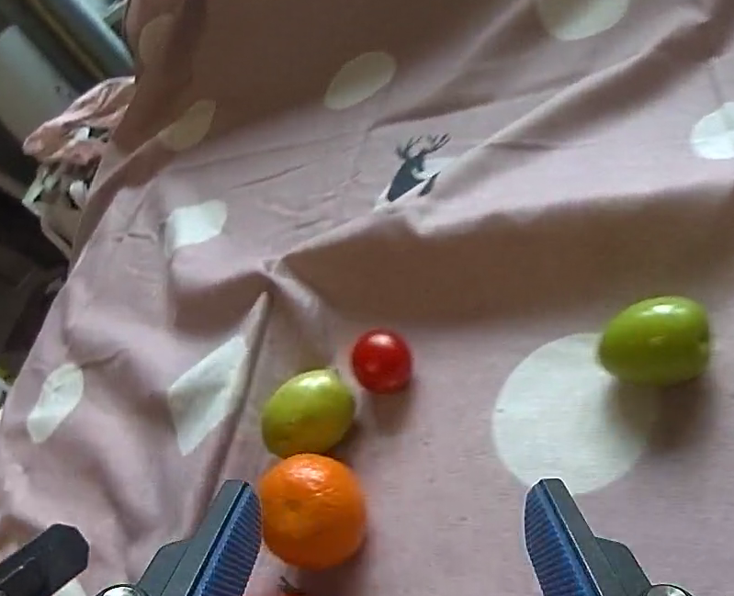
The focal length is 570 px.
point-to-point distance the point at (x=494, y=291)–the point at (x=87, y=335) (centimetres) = 32.2
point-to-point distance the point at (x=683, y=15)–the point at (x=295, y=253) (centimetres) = 29.3
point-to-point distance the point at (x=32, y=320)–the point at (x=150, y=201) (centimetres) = 126.3
